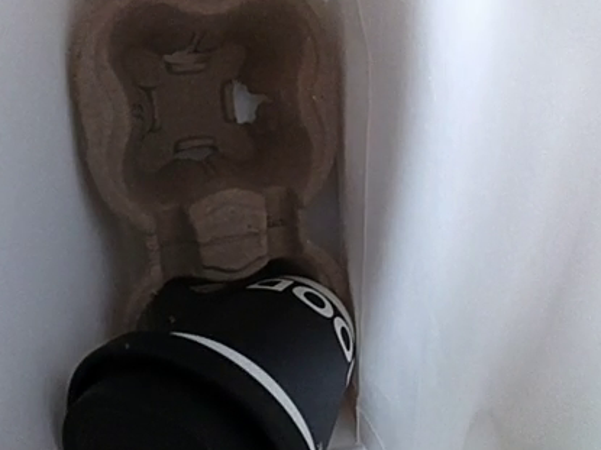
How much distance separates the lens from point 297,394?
0.137m

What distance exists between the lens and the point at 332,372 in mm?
165

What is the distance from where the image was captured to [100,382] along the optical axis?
0.405 feet

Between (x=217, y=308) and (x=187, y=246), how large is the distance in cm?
3.8

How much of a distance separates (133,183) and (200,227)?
32mm

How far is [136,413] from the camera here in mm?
114

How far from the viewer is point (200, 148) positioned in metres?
0.200

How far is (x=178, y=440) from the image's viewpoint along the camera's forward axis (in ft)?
0.370

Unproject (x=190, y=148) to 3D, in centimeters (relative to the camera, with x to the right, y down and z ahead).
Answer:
(-4.6, -3.2, 19.9)

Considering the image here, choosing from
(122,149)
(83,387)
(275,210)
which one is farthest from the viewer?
(275,210)

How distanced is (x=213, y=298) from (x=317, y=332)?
0.129 feet

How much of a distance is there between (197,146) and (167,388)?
0.366 feet

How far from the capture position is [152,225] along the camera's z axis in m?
0.181

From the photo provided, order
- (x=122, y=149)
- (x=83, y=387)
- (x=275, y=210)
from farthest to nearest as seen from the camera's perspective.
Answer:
(x=275, y=210), (x=122, y=149), (x=83, y=387)

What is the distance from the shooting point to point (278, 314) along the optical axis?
16.5cm

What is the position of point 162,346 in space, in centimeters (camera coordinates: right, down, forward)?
(-3.6, 3.2, 12.3)

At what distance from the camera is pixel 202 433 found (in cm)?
11.2

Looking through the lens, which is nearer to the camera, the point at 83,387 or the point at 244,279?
the point at 83,387

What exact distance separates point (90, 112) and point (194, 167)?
0.051 metres

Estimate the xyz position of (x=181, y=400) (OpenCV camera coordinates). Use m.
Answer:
(-0.029, 0.044, 0.116)

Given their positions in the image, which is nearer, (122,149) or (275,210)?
(122,149)
